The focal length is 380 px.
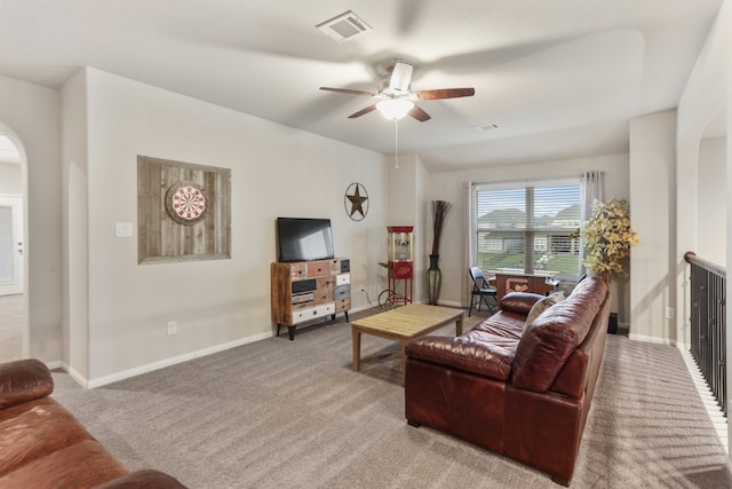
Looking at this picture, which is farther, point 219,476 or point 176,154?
point 176,154

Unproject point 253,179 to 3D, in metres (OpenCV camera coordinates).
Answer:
(-1.31, -0.76, 4.35)

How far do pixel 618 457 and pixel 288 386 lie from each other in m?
2.28

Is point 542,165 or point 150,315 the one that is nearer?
point 150,315

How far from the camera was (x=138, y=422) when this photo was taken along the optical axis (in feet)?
8.30

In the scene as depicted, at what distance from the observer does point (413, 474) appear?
1.97m

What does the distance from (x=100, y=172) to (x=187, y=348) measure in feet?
5.93

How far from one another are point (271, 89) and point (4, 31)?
1834 mm

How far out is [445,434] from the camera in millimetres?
2344

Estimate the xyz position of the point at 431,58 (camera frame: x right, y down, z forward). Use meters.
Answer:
(0.51, -1.43, 2.90)

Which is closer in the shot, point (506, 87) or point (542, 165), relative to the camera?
point (506, 87)

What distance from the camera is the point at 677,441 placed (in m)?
2.26

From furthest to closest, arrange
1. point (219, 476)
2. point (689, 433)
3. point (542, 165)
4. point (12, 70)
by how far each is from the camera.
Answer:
point (542, 165) > point (12, 70) > point (689, 433) > point (219, 476)

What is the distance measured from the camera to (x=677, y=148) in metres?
3.93

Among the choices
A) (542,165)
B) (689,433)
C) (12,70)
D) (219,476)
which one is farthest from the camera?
(542,165)

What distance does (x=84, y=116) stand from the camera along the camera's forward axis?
10.2 ft

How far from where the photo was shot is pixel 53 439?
4.92ft

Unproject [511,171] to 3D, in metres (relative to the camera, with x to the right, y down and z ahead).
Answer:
(2.32, -1.16, 5.97)

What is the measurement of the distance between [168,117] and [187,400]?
2.56 metres

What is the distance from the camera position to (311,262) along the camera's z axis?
4.62 m

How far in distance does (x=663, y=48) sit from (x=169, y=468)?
13.8 feet

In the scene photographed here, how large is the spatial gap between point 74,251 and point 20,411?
1.97 metres

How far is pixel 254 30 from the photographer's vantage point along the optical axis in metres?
2.50
